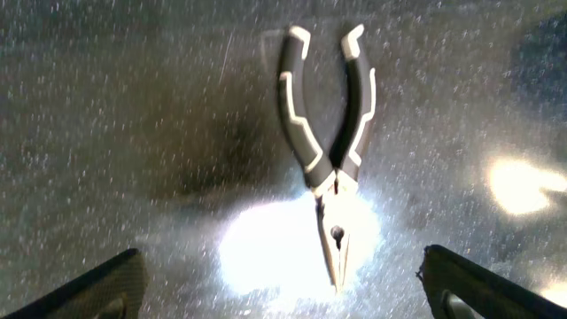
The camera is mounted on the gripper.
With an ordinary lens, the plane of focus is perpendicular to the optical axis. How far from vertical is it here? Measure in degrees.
79°

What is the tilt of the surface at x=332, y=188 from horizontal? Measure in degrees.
12°

